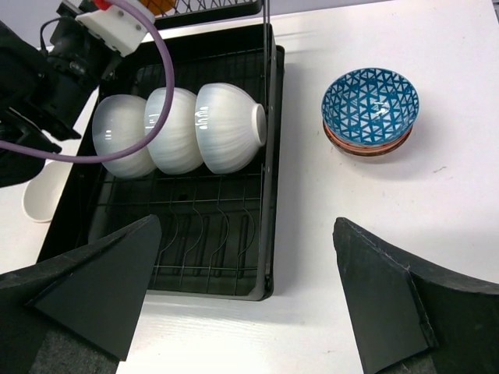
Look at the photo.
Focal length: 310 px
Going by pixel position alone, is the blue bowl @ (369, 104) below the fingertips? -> no
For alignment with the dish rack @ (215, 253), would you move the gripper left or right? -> left
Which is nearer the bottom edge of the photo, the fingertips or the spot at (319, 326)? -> the spot at (319, 326)
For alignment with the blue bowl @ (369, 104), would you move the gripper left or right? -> right
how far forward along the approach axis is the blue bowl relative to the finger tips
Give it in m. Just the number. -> 0.290
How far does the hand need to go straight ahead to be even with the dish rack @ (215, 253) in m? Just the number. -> 0.116
